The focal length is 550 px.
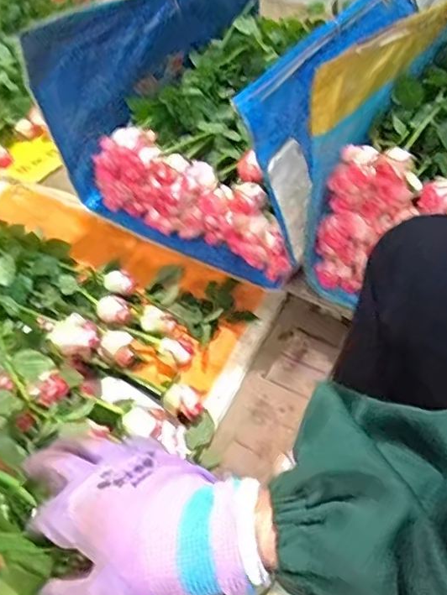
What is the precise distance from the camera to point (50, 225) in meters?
1.012

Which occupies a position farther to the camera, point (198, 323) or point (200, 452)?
point (198, 323)

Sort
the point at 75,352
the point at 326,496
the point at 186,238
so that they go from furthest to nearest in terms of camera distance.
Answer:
the point at 186,238 → the point at 75,352 → the point at 326,496

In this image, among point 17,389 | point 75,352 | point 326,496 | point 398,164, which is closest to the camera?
point 326,496

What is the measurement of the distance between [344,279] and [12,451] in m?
0.521

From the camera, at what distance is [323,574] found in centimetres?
26.2

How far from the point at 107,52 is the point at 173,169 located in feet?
0.660

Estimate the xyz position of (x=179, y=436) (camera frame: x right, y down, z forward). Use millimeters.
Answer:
(-57, 186, 746)

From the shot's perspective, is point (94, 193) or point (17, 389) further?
point (94, 193)

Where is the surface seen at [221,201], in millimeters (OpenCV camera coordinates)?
(-2, -132, 752)

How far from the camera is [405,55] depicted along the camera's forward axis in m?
0.679

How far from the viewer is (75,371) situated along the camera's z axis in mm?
751

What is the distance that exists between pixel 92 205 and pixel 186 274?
186mm

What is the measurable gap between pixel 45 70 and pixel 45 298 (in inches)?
12.69

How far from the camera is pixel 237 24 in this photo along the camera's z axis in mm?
959

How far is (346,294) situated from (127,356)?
0.332 meters

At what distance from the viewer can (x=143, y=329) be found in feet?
2.751

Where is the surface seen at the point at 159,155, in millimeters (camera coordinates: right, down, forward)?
(-92, -205, 794)

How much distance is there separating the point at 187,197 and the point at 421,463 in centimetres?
56.0

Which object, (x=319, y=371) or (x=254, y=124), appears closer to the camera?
(x=254, y=124)

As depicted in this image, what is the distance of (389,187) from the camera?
0.646 meters

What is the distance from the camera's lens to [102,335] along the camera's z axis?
814mm

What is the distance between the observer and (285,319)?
0.853 meters
